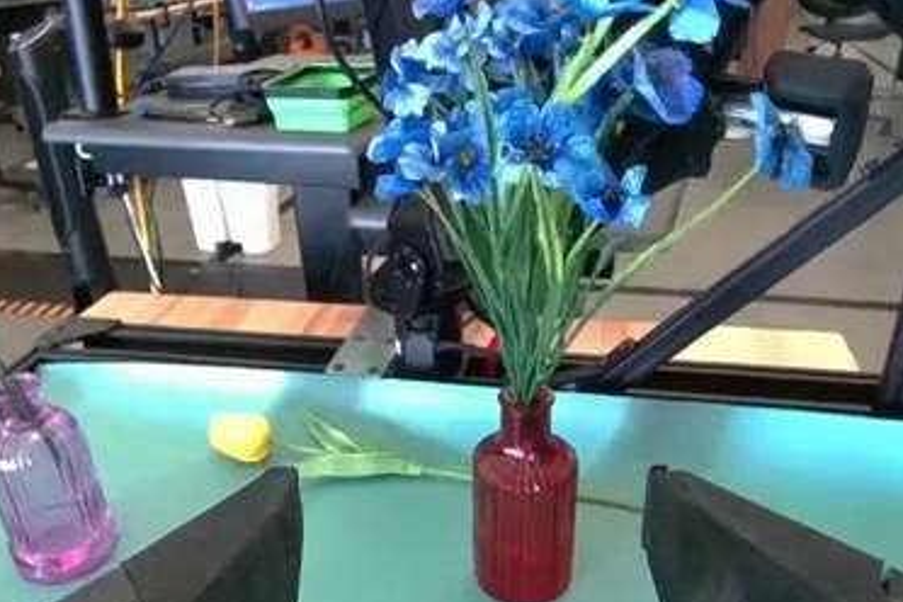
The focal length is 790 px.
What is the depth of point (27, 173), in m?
4.081
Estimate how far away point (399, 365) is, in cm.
65.2
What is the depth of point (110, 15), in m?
1.015
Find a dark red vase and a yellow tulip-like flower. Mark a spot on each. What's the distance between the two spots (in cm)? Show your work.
Dark red vase: pixel (527, 462), depth ≈ 41.8 cm
Yellow tulip-like flower: pixel (241, 430), depth ≈ 58.0 cm
Gap across the image ≈ 18.6 cm
Depth gap = 58.0 - 41.8 = 16.2 cm
Straight-line distance = √(gap across the image² + depth gap²) = √(18.6² + 16.2²) = 24.7 cm
